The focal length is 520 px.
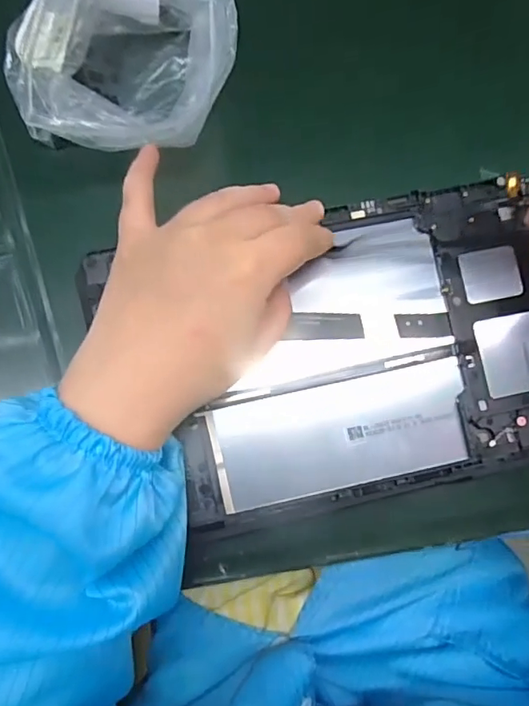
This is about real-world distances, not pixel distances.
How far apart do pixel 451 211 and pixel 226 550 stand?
0.221 m

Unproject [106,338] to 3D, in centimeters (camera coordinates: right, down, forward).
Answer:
(-6.6, -0.5, 22.2)

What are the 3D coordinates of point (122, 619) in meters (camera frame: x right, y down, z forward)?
(-0.058, 0.108, 0.201)

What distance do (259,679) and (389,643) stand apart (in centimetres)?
11.3

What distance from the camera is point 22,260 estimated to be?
0.964 ft

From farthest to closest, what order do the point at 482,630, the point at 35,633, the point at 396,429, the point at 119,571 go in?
1. the point at 482,630
2. the point at 396,429
3. the point at 119,571
4. the point at 35,633

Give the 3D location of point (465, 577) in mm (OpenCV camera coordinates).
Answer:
(159, 177, 393)

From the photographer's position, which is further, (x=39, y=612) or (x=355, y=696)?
(x=355, y=696)

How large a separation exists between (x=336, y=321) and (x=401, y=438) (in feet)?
0.231

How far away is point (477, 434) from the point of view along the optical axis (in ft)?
0.895

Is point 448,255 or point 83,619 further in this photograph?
point 448,255

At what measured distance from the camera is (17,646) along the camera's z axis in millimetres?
186

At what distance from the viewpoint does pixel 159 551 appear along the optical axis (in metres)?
0.224

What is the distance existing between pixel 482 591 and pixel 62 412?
360mm

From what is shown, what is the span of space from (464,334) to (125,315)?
17.6 centimetres

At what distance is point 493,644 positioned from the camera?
14.39 inches

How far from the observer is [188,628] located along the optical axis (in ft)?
1.350

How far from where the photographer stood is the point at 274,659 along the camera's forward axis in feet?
1.055

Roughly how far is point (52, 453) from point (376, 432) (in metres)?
0.158

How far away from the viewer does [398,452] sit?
0.272m

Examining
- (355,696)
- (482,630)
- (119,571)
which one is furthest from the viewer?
(482,630)

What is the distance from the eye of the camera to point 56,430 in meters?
0.206

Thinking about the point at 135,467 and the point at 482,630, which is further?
the point at 482,630
